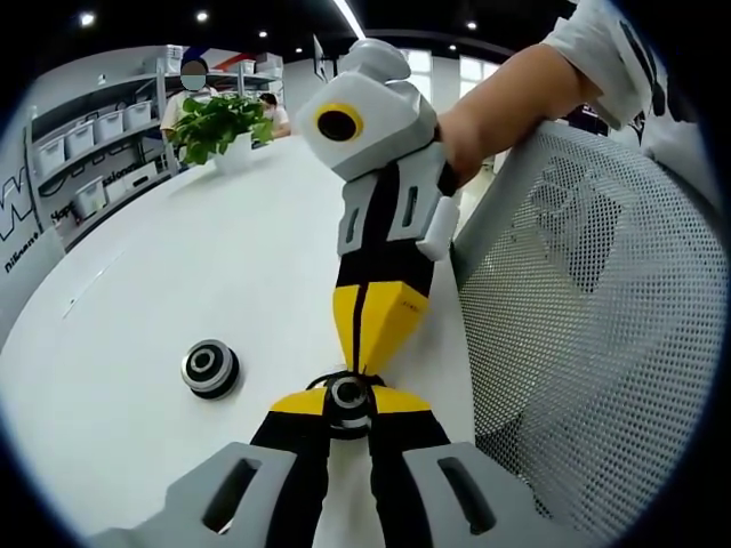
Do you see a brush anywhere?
nope
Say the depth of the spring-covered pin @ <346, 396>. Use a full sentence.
I'd need a view that shows the spring-covered pin, and this one doesn't.
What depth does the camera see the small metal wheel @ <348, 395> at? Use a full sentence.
The small metal wheel @ <348, 395> is at a depth of 12.4 cm.
